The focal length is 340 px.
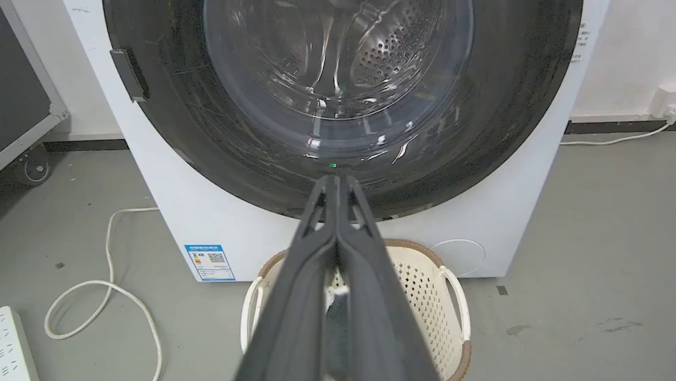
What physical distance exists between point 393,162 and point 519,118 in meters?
0.158

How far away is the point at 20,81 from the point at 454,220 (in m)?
1.231

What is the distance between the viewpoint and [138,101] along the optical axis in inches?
15.57

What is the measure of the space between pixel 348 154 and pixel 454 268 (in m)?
0.324

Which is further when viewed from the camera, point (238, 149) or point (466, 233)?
point (466, 233)

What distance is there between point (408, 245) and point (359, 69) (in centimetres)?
30.0

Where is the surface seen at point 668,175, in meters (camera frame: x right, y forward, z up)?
(0.902, 0.859, 0.038)

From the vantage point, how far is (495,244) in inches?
22.86

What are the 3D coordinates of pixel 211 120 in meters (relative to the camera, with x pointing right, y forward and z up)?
(-0.162, 0.418, 0.088)

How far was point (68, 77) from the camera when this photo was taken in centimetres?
99.6

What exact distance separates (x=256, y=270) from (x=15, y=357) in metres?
0.448

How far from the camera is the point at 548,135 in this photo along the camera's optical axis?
1.422 feet

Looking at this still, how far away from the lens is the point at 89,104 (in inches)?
41.45

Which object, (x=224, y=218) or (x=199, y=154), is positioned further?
(x=224, y=218)

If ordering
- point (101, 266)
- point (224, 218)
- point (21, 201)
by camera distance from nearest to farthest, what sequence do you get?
point (224, 218)
point (101, 266)
point (21, 201)

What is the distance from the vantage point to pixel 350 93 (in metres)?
0.445

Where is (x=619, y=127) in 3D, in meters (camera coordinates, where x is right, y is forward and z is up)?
(0.884, 0.996, 0.197)

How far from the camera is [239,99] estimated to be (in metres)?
0.438

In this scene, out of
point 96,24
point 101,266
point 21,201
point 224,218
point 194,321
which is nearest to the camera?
point 96,24

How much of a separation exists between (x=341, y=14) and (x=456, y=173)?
24.2 centimetres

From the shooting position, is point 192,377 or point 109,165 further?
point 109,165

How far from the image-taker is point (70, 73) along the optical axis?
0.987 meters

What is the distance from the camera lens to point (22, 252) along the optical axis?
0.831 metres
